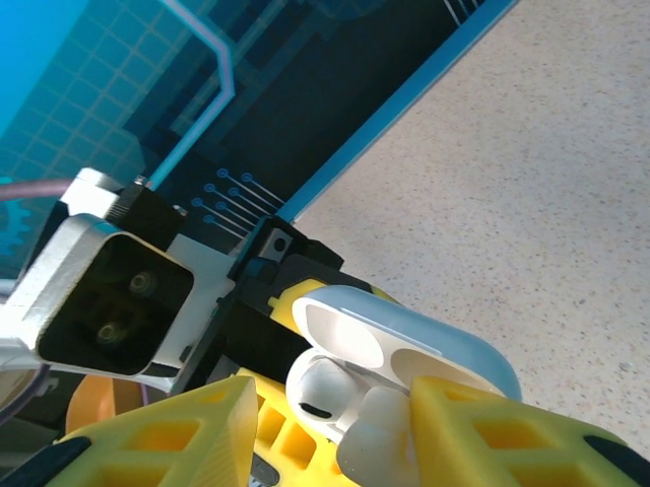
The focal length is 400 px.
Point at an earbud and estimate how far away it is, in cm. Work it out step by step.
Position in the image: (381, 446)
Edges: (343, 437), (412, 437)
Size in pixels = 412 - 343 = 69 px
True size ~ 1.6 cm
Distance = focal length * true size / size in pixels = 400 * 1.6 / 69 = 9.3 cm
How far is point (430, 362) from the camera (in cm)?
9.0
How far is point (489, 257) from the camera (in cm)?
44.7
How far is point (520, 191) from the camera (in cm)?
45.6
